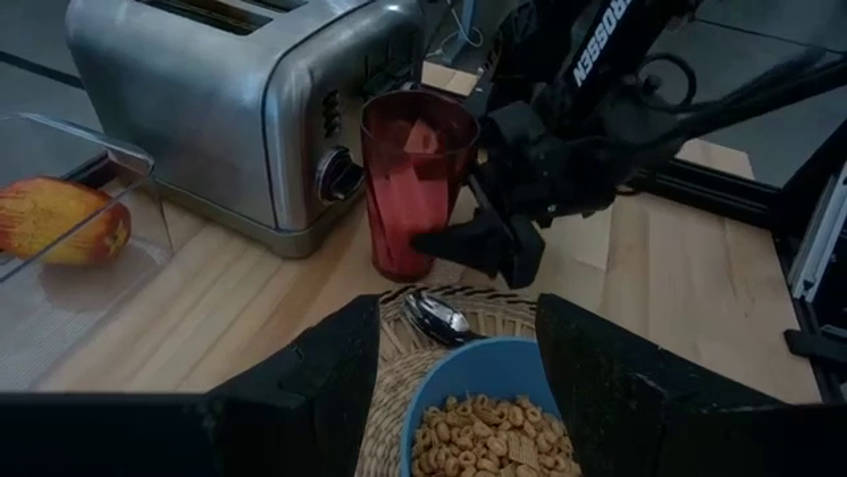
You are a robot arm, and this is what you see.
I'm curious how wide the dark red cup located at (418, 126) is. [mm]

Approximately 72 mm.

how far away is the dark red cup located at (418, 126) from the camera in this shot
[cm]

Approximately 35.3 cm.

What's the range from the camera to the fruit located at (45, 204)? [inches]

Approximately 13.0 in.

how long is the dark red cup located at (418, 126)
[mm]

Approximately 163 mm.

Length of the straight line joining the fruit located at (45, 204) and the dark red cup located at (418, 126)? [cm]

Approximately 29.8 cm.

